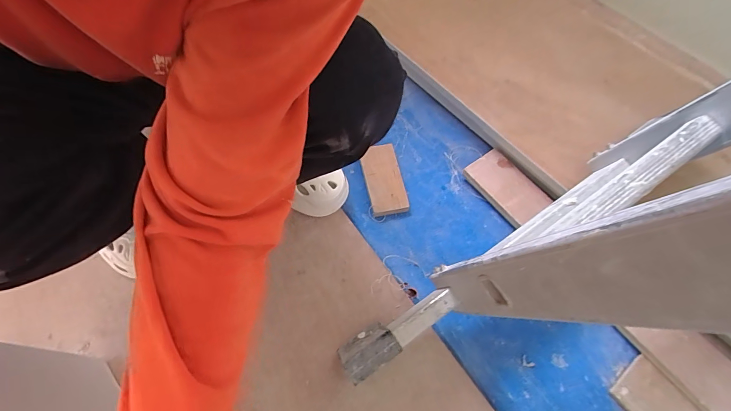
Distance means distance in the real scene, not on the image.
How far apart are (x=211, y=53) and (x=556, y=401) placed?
1.966 ft

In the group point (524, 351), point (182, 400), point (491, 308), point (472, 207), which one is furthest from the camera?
point (472, 207)

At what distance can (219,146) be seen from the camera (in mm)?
230

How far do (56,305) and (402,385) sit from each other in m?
0.511

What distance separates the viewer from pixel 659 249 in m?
0.169

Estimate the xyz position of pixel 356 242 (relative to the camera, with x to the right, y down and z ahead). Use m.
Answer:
(-0.014, 0.060, 0.588)

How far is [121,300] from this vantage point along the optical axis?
1.738 feet

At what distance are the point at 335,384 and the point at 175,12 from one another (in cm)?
45.6

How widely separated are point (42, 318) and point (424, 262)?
576 mm

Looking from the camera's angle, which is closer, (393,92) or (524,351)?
(393,92)

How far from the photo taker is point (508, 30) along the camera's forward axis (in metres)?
0.800

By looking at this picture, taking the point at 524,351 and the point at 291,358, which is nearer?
the point at 291,358

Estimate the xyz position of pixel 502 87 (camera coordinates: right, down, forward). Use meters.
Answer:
(0.269, -0.232, 0.710)

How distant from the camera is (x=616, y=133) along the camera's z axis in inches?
25.46

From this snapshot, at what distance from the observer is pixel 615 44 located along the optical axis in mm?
823

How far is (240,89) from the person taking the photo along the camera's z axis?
0.717 feet

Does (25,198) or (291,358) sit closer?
(25,198)

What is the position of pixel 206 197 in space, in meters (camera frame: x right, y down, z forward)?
(-0.110, -0.006, 0.249)

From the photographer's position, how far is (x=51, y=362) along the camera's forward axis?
37.2 centimetres

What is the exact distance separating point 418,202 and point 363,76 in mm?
432

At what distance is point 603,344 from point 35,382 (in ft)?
2.307

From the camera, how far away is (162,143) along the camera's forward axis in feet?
0.842

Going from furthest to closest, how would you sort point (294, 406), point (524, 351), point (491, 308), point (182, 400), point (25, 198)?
point (524, 351)
point (294, 406)
point (491, 308)
point (25, 198)
point (182, 400)
